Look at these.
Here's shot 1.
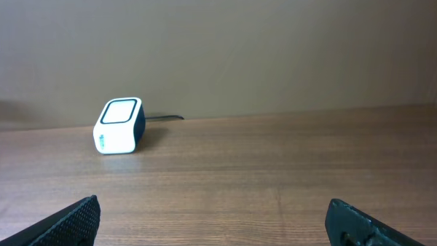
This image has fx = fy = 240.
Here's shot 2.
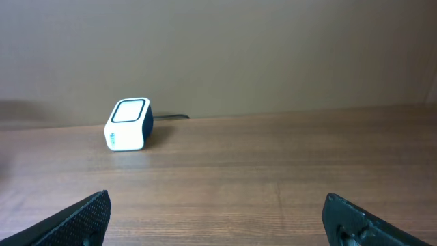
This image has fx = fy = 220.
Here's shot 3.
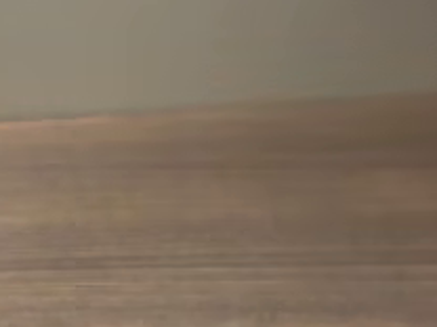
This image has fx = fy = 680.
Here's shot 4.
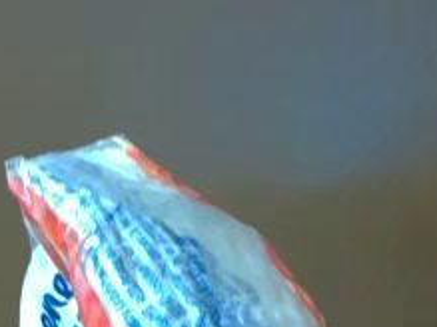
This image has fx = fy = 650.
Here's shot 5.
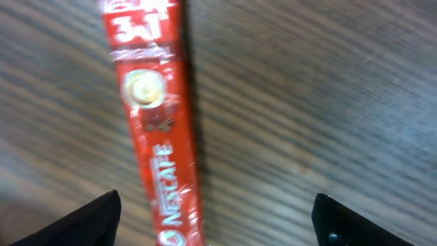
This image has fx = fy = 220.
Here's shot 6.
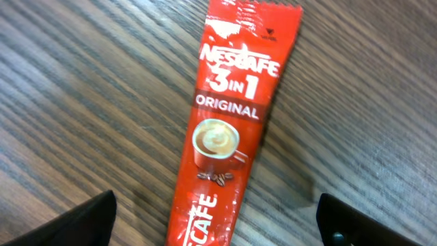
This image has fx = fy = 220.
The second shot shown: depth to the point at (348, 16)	20 inches
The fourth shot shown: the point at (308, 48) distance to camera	8 inches
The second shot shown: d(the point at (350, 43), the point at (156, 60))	19 inches
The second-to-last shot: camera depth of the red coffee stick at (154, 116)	4 inches
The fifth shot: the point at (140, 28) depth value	3 inches
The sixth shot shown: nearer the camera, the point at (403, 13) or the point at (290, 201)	The point at (403, 13)
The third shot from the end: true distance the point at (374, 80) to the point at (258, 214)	3 inches
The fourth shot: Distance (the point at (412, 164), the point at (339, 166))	1 inch
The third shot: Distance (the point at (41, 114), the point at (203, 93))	6 inches
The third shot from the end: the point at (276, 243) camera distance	10 inches
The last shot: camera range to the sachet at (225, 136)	3 inches
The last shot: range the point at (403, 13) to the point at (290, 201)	3 inches
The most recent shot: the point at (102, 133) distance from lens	4 inches
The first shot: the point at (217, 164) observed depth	17 inches
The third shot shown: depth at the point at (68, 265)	17 inches
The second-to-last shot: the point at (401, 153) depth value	4 inches
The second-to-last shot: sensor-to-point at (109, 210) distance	3 inches
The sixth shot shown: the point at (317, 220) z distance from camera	4 inches
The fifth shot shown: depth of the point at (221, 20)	3 inches
